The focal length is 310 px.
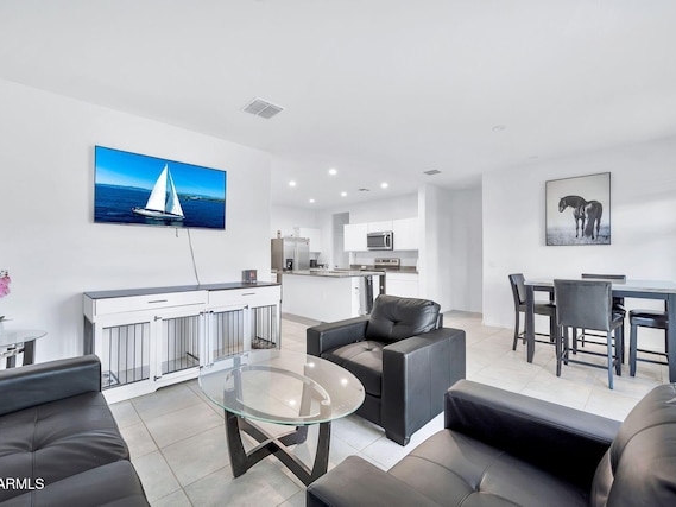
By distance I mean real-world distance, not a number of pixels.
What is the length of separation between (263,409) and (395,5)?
2269 mm

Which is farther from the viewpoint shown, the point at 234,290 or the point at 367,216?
the point at 367,216

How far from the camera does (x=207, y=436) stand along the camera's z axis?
211 cm

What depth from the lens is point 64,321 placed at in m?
2.73

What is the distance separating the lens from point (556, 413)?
123 centimetres

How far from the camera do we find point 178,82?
8.30 ft

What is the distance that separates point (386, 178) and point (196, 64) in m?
3.91

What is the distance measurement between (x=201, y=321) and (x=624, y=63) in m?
4.08

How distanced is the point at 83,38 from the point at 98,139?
1.10 m

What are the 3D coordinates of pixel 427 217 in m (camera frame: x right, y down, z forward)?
(1.71, -0.69, 6.01)

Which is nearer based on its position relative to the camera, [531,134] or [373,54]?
[373,54]

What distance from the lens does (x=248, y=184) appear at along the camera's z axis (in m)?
4.00

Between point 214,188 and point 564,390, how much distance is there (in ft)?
13.4

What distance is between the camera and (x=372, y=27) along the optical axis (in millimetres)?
1936

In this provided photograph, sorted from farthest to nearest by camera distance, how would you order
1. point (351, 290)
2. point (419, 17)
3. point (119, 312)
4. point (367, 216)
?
point (367, 216) > point (351, 290) > point (119, 312) > point (419, 17)

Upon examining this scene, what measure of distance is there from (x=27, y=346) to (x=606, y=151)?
21.0ft

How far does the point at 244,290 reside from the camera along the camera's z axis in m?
3.35

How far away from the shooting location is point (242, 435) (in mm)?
2146

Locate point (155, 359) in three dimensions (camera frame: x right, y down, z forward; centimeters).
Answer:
(-160, 93, 274)

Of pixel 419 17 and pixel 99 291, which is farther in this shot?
pixel 99 291

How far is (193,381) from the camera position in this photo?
10.0ft

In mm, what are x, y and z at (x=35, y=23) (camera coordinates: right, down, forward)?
(-1848, -1406, 1908)

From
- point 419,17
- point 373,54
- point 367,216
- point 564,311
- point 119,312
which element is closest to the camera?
point 419,17
